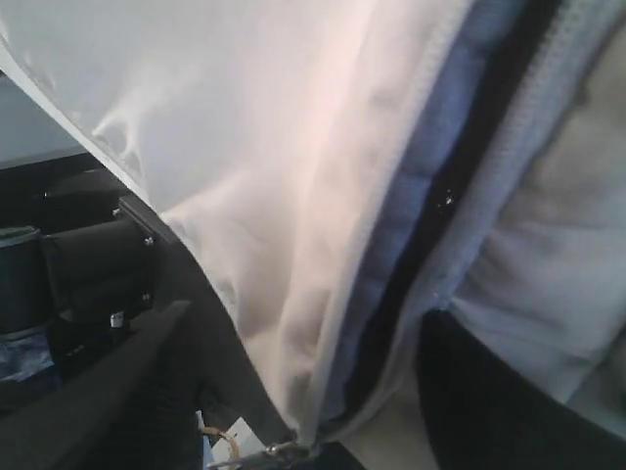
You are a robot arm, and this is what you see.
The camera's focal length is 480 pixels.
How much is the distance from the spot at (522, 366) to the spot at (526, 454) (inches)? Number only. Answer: 1.8
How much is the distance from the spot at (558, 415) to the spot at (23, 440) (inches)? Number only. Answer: 3.0
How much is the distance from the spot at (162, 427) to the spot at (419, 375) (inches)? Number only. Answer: 2.4
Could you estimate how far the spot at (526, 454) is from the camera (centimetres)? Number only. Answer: 6.7
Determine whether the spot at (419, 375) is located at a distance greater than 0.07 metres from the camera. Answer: Yes.
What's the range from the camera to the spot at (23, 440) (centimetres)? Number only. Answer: 6.2
